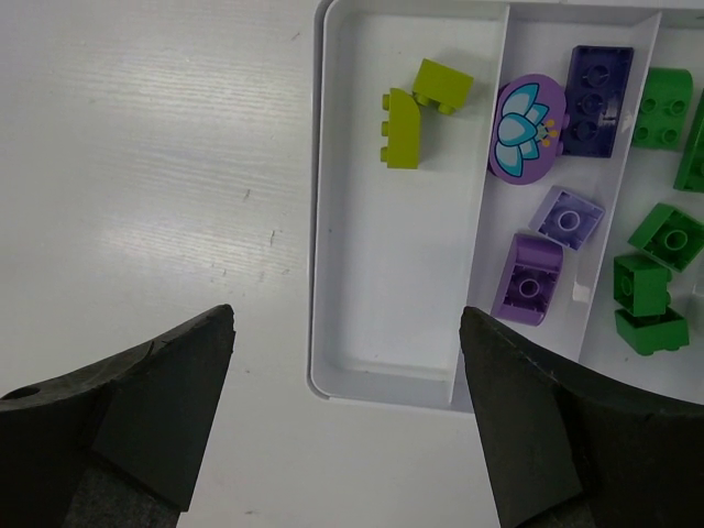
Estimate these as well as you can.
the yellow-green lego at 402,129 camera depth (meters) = 0.26
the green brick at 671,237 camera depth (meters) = 0.28
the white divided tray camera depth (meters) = 0.31
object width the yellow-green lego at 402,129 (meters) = 0.02
